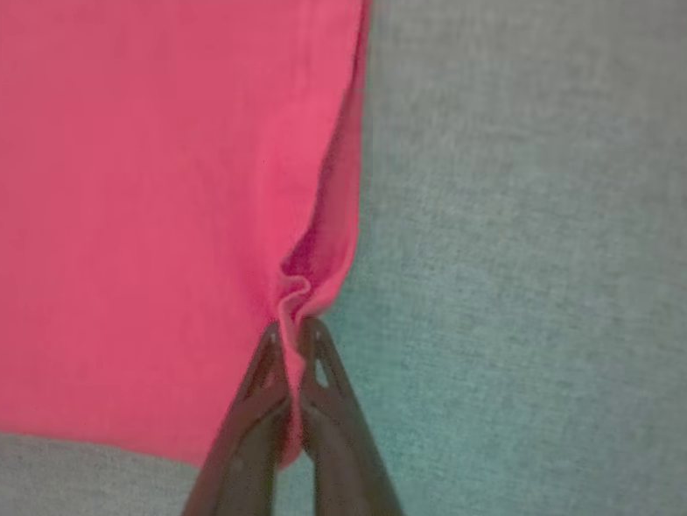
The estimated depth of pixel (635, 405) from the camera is 13.4 centimeters.
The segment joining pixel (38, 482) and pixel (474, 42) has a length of 20.2 centimeters.
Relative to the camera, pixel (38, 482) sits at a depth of 13.3 centimeters.
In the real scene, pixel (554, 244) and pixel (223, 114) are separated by 10.2 centimeters, point to point.
